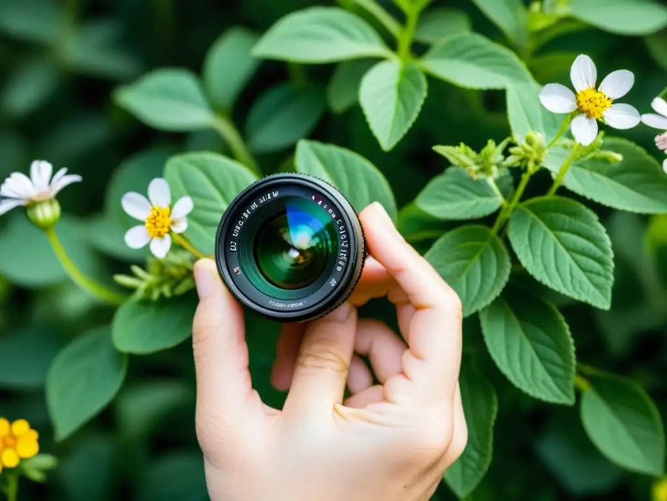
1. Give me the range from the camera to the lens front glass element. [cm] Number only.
40.8
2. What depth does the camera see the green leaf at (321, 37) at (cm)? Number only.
45.1
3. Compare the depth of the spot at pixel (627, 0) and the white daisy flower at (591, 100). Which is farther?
spot at pixel (627, 0)
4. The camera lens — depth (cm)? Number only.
41.0
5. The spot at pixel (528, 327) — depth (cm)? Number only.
42.7
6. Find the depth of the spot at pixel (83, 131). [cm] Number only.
58.9
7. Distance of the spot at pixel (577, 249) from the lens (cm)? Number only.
40.2
